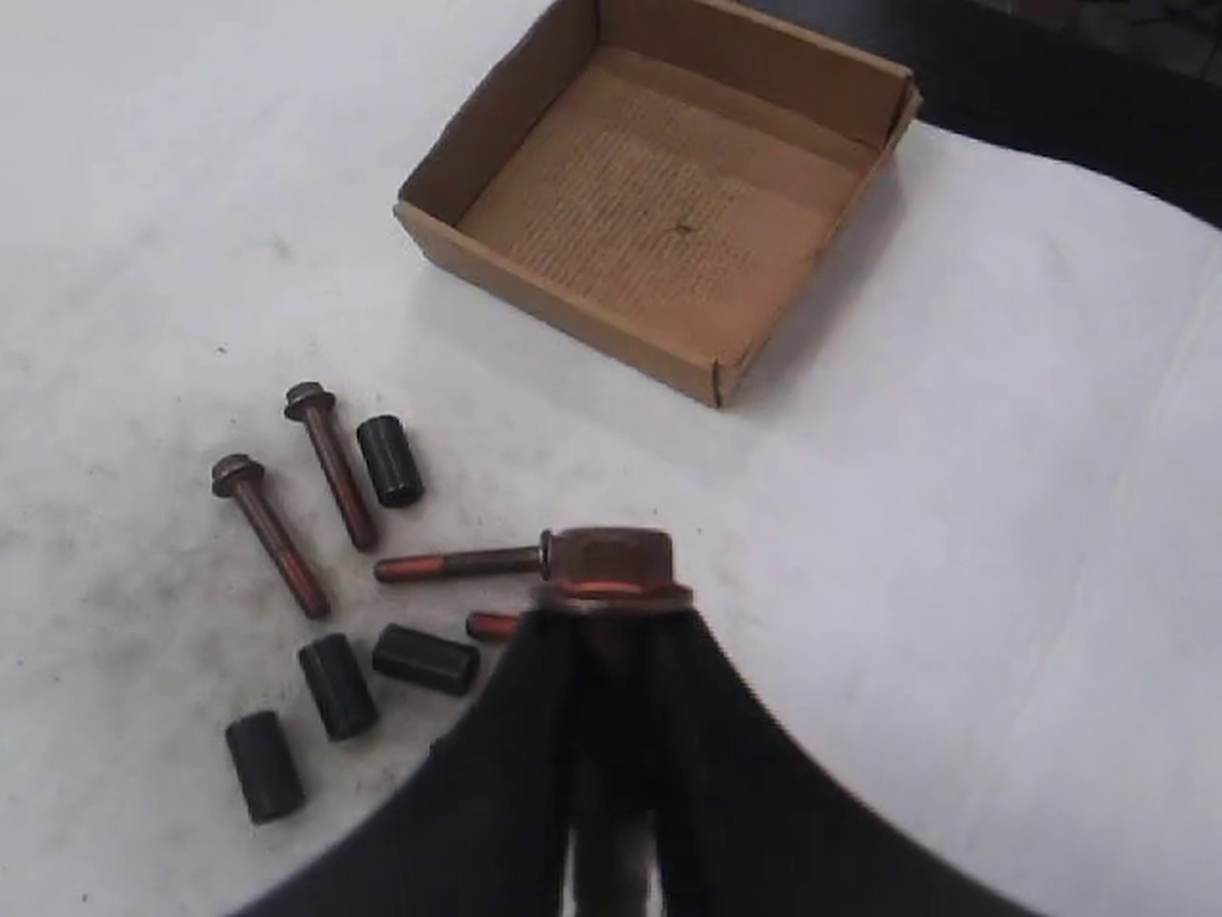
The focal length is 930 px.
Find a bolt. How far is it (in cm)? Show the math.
Location: (235, 476)
Edge pixels: (222, 459), (325, 596)
Size in pixels = sqrt((325 - 222)^2 + (596 - 459)^2) = 171 px
Actual size ≈ 6.8 cm
Distance from the camera = focal length * actual size / size in pixels = 930 * 6.8 / 171 = 37.0 cm
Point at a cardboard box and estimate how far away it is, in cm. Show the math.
Location: (646, 176)
Edge pixels: (507, 57), (814, 261)
Size in pixels = sqrt((814 - 507)^2 + (261 - 57)^2) = 369 px
Actual size ≈ 15.7 cm
Distance from the camera = focal length * actual size / size in pixels = 930 * 15.7 / 369 = 39.6 cm
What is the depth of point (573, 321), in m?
0.37
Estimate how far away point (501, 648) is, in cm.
34.0
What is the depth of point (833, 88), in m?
0.40
